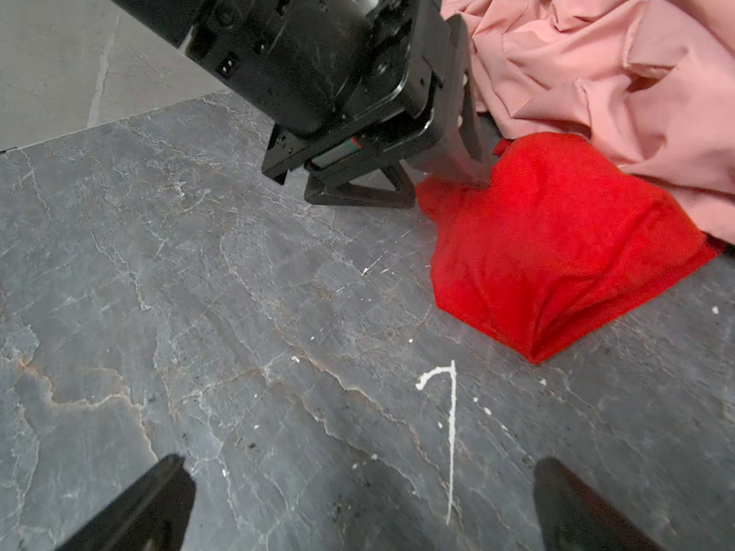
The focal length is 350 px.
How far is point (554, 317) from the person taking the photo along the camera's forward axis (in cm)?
17.2

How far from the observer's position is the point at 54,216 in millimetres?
261

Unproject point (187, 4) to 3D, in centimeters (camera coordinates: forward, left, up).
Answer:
(10.7, 5.6, 7.9)

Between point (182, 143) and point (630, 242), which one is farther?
point (182, 143)

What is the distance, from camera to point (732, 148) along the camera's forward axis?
15.8 centimetres

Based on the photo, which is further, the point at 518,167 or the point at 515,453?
the point at 518,167

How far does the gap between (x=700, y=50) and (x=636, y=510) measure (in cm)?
19.5

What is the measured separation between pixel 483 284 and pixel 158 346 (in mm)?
184

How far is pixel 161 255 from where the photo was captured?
0.24m

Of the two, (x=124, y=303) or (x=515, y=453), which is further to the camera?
(x=124, y=303)

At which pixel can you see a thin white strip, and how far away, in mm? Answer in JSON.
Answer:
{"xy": [452, 430], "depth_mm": 172}

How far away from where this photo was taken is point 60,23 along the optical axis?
1.096ft

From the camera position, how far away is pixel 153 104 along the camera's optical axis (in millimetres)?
415

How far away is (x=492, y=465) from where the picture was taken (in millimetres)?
164

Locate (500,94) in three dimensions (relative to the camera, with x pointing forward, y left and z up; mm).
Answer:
(270, -102, 130)

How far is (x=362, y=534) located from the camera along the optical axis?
0.15 metres

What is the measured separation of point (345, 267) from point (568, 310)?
12.8cm

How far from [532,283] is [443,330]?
5.4 cm
